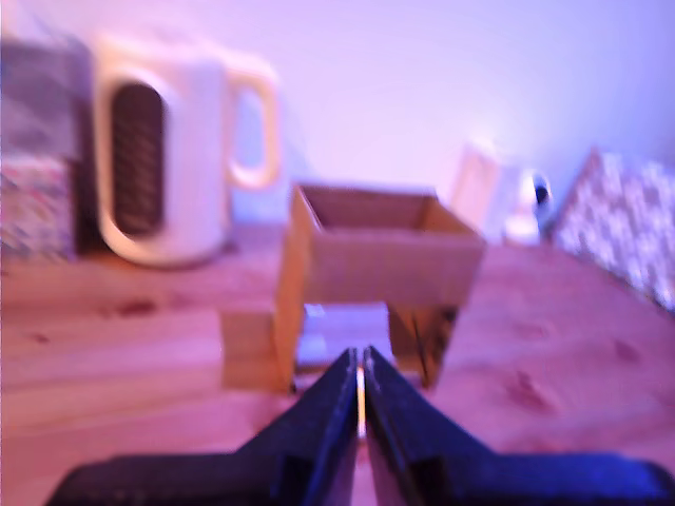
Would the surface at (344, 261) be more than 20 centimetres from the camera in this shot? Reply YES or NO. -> YES
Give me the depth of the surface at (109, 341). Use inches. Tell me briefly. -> The estimated depth of the surface at (109, 341) from the camera is 18 inches.
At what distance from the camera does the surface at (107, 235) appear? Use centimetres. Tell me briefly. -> Measured from the camera, the surface at (107, 235) is 59 centimetres away.
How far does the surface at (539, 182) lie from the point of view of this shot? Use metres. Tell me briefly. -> Along the camera's viewing axis, the surface at (539, 182) is 0.81 metres out.
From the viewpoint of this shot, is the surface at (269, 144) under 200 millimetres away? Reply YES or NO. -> NO
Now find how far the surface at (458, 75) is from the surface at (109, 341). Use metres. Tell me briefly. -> The distance of the surface at (109, 341) from the surface at (458, 75) is about 0.62 metres.
